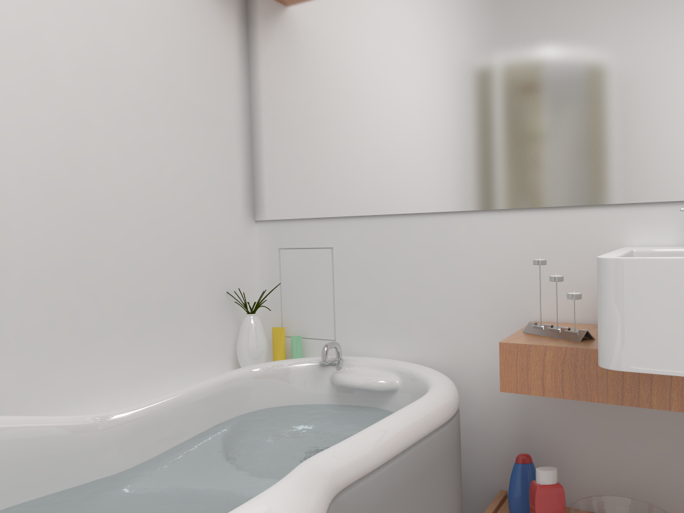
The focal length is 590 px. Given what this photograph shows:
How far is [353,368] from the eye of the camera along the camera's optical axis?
194 centimetres

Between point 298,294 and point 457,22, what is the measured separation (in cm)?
107

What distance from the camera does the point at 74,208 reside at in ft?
5.28

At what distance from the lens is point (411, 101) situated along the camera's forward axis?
6.26ft

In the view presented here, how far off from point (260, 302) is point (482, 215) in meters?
0.84

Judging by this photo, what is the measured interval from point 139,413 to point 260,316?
0.84 meters

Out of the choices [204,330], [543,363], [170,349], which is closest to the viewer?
[543,363]

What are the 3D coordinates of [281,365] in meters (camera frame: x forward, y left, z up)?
(1.94, 0.20, -0.36)

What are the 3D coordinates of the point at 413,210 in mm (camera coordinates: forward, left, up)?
(1922, -233, 151)

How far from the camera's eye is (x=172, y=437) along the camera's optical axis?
5.12 ft

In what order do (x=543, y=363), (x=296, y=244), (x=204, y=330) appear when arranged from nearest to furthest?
1. (x=543, y=363)
2. (x=204, y=330)
3. (x=296, y=244)

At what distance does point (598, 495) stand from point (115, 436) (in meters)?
1.26

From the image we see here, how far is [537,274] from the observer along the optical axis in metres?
1.74

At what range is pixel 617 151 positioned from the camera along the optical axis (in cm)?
161

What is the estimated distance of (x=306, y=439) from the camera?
5.21ft

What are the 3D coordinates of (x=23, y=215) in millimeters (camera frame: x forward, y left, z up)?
(1486, 800, 103)

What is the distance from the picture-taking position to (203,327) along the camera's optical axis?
2.03 metres

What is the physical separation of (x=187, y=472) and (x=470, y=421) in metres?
0.90

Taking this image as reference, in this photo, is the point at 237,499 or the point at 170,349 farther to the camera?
the point at 170,349

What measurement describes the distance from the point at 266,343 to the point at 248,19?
1.21 metres

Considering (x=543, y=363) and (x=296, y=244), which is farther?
(x=296, y=244)

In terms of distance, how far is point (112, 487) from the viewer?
1326mm

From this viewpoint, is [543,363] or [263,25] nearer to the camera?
[543,363]
